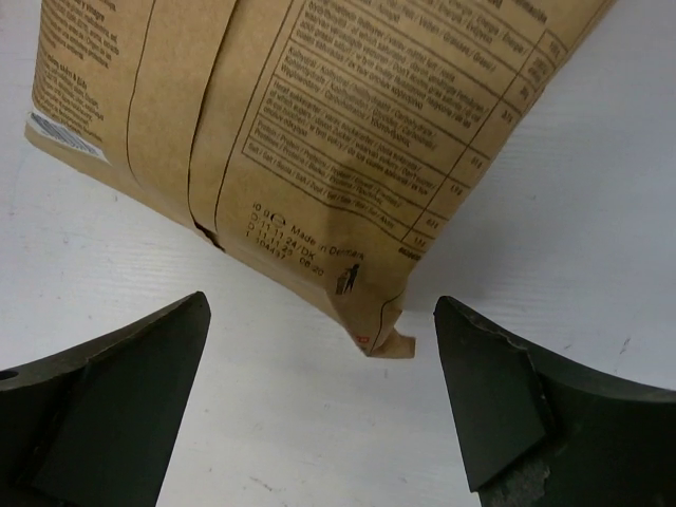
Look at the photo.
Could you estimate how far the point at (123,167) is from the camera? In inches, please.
approx. 5.6 inches
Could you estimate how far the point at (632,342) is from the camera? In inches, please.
approx. 7.4 inches
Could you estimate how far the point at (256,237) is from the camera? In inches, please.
approx. 5.2 inches
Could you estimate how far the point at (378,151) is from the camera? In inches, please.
approx. 4.4 inches
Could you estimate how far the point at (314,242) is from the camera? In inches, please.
approx. 4.9 inches
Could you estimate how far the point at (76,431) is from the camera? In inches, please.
approx. 3.0 inches
